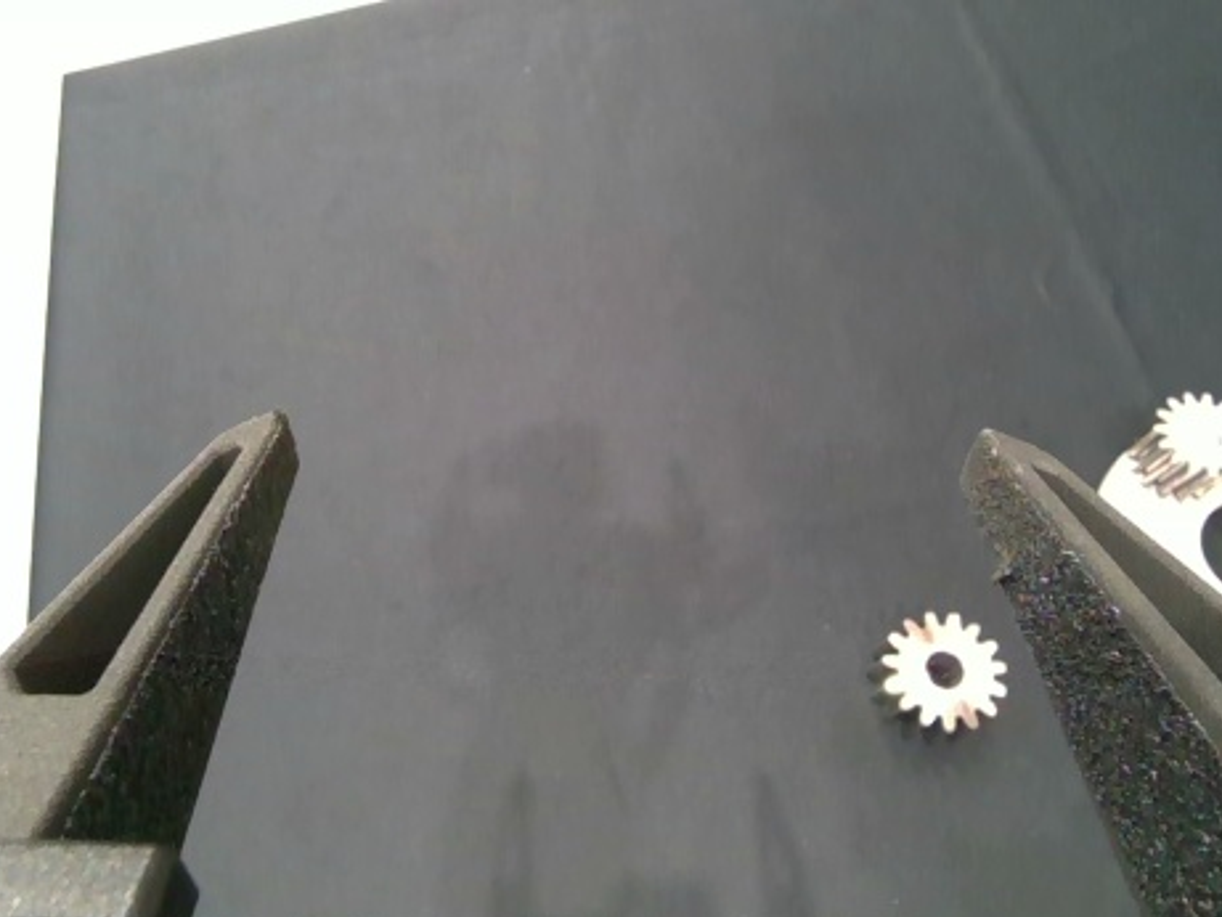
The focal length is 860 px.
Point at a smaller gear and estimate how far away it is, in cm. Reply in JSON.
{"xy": [944, 666], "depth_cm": 37.5}
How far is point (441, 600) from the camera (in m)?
0.428
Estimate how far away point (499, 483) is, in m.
0.449
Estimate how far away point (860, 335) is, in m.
0.465
